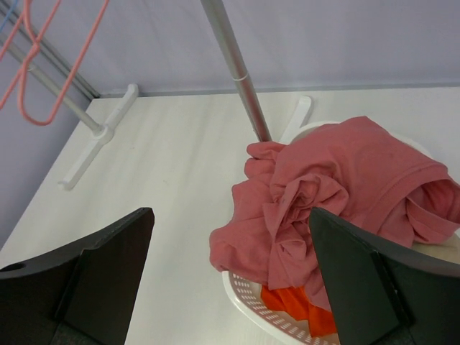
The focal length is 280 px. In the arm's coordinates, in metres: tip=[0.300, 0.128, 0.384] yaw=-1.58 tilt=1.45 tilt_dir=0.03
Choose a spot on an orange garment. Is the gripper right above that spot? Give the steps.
Orange garment: at (298, 305)
Where the gripper would land: (298, 303)
Gap right in the picture: about -0.001 m
Gap up in the picture: about -0.003 m
Picture right, in the arm's axes = (cos(yaw), sin(yaw)) = (cos(-1.58), sin(-1.58)) = (-0.009, -1.000)
Picture up, in the arm's axes = (-sin(yaw), cos(yaw)) = (1.000, -0.009)
Move = gap right * picture right + gap up * picture up = -0.001 * (-0.009, -1.000) + (-0.003) * (1.000, -0.009) = (-0.003, 0.001) m
New position = tip + move = (0.300, 0.128) + (-0.003, 0.001) = (0.297, 0.129) m
Distance to move = sqrt((-0.003)^2 + 0.001^2) = 0.003 m
Lined up (within 0.02 m)? 0.003 < 0.02, so yes
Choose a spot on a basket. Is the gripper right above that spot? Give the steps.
Basket: at (252, 302)
Where the gripper would land: (298, 303)
Gap right in the picture: about -0.068 m
Gap up in the picture: about 0.003 m
Picture right, in the arm's axes = (cos(yaw), sin(yaw)) = (cos(-1.58), sin(-1.58)) = (-0.009, -1.000)
Picture up, in the arm's axes = (-sin(yaw), cos(yaw)) = (1.000, -0.009)
Move = gap right * picture right + gap up * picture up = -0.068 * (-0.009, -1.000) + 0.003 * (1.000, -0.009) = (0.004, 0.068) m
New position = tip + move = (0.300, 0.128) + (0.004, 0.068) = (0.304, 0.196) m
Distance to move = sqrt(0.004^2 + 0.068^2) = 0.068 m
Lined up (within 0.02 m)? 0.068 >= 0.02, so no
